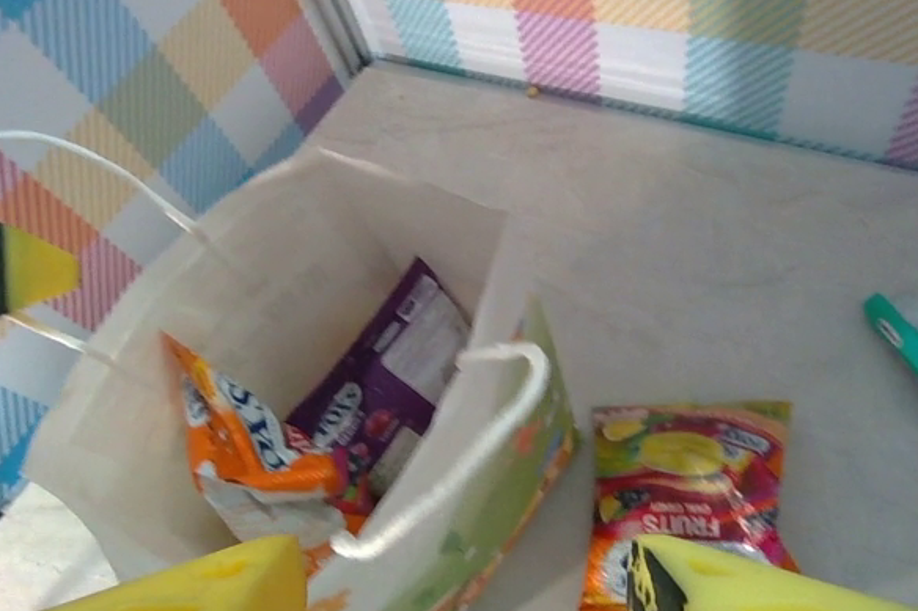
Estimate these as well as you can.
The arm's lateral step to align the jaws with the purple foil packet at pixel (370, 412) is 5.1 cm left.
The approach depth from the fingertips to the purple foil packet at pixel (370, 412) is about 23.1 cm.
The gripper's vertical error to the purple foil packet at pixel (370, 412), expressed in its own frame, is 12.4 cm down.
